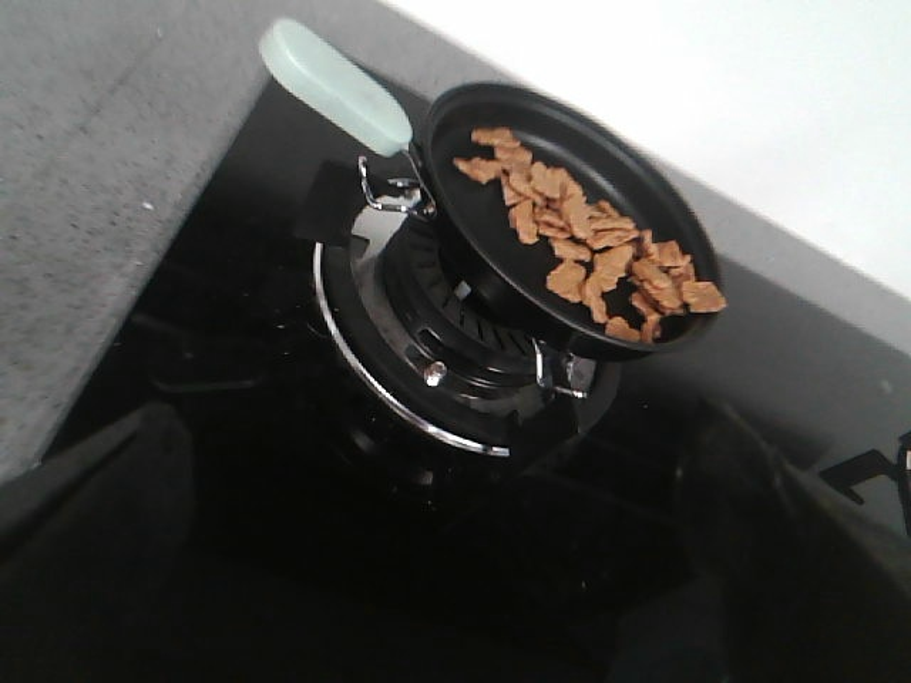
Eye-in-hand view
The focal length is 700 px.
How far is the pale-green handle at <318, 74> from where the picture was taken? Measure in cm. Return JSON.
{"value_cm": 24.0}

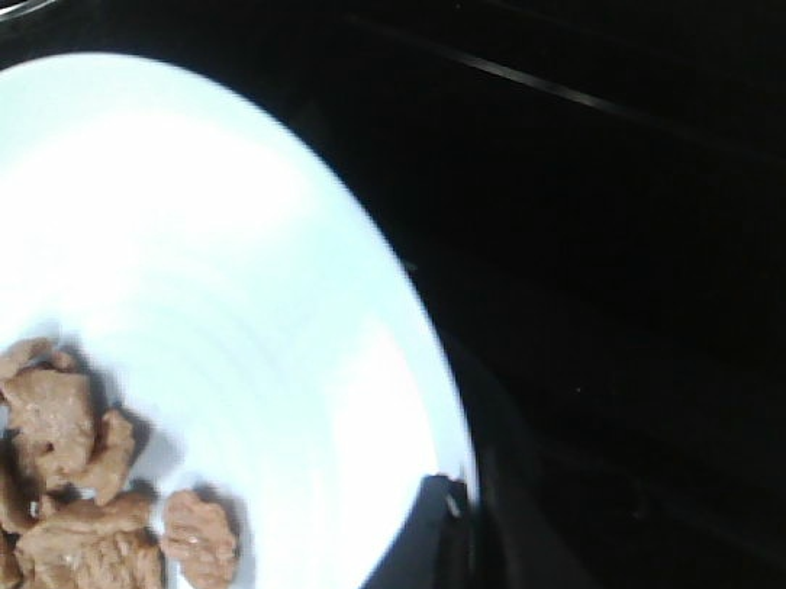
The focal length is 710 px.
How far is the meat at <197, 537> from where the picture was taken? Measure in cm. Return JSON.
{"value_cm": 14.1}

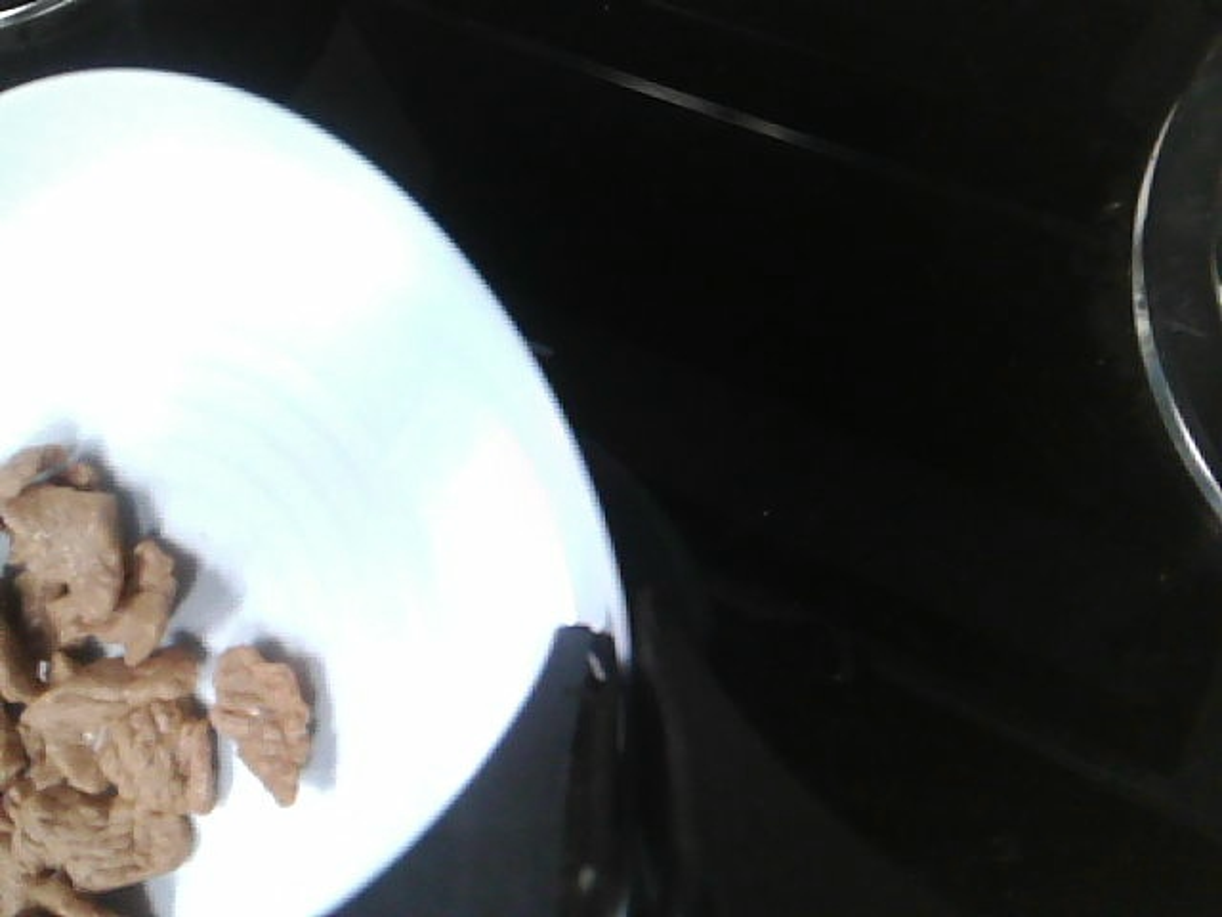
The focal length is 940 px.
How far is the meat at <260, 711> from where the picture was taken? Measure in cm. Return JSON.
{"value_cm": 14.2}

